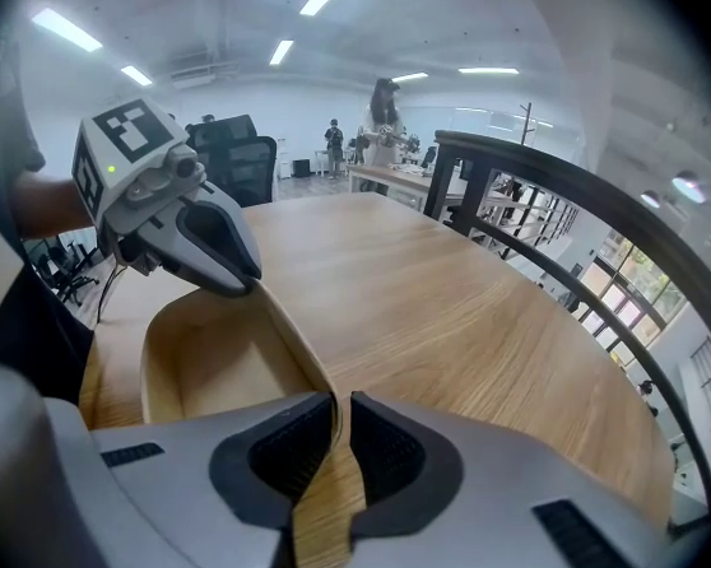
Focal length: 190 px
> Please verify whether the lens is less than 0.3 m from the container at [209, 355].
yes
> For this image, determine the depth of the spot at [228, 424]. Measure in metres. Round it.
roughly 0.05 m
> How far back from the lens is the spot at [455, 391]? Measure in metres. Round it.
roughly 0.17 m
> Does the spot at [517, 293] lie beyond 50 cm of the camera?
no
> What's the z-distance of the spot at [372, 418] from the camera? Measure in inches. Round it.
roughly 3 in
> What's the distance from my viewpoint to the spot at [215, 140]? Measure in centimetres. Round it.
roughly 69 cm
